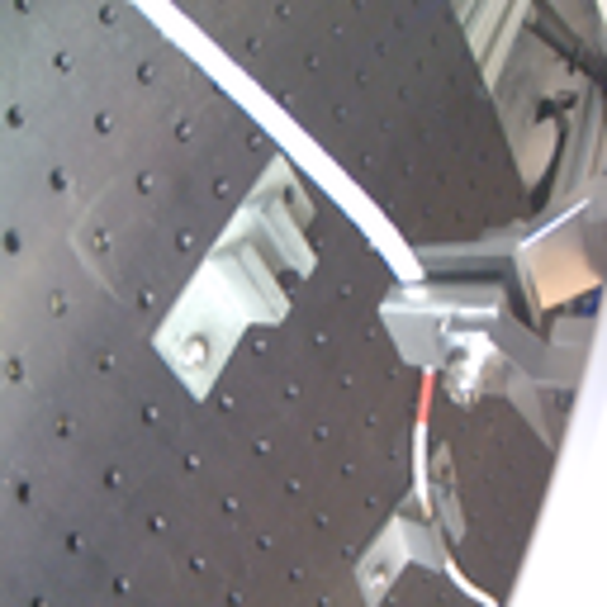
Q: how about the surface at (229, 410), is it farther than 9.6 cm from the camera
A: Yes
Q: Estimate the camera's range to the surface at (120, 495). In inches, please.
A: About 7.4 in
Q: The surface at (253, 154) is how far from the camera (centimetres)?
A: About 22.5 cm
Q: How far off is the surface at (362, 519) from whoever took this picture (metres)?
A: About 0.265 m
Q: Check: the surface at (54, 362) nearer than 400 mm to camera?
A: Yes
